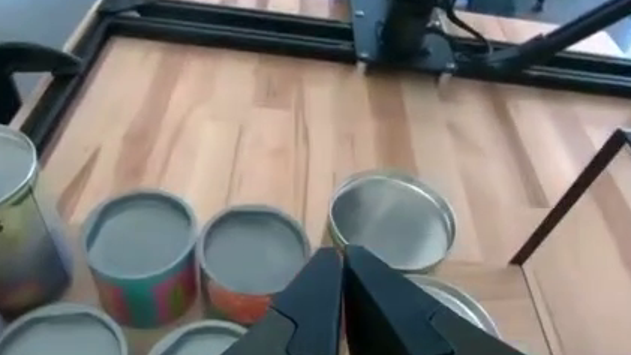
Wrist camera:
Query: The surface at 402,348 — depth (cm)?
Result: About 6.5cm
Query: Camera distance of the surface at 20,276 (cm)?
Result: About 25.5cm
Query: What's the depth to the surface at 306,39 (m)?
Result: About 0.608m
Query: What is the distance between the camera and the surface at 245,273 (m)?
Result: About 0.267m
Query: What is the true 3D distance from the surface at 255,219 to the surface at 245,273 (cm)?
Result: About 4.0cm
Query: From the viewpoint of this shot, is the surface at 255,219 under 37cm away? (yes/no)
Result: Yes
